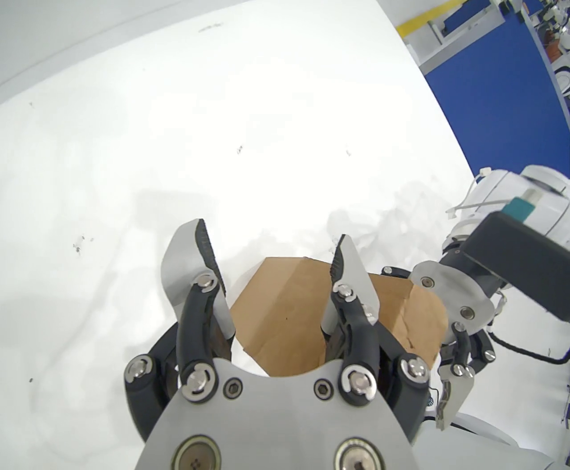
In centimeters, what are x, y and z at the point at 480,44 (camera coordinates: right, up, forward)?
(65.1, 62.9, 58.8)

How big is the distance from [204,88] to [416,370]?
286 millimetres

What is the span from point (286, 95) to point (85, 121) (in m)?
0.216

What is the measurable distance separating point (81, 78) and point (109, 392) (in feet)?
0.910

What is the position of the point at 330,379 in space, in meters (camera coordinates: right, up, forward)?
(0.015, -0.039, 0.059)

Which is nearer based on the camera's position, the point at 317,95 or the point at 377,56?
the point at 317,95

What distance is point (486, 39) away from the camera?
56.8cm

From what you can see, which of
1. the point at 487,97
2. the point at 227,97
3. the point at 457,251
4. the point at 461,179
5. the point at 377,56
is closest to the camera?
the point at 457,251

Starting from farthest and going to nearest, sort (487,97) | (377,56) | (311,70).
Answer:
(487,97), (377,56), (311,70)

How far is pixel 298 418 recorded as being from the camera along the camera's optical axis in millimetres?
52

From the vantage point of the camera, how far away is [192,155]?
8.36 inches

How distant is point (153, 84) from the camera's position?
20.0cm

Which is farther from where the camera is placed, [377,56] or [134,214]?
[377,56]

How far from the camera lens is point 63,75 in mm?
167

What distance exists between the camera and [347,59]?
31.5 centimetres

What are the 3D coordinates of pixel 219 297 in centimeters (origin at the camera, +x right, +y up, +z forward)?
(-2.4, -2.4, 8.8)

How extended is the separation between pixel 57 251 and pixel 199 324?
0.577 ft

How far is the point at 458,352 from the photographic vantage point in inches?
6.42

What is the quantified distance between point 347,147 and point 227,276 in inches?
9.53

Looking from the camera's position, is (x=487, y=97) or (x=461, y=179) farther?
(x=487, y=97)

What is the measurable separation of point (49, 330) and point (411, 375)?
243 millimetres

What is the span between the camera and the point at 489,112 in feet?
2.212

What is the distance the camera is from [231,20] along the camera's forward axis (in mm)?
238
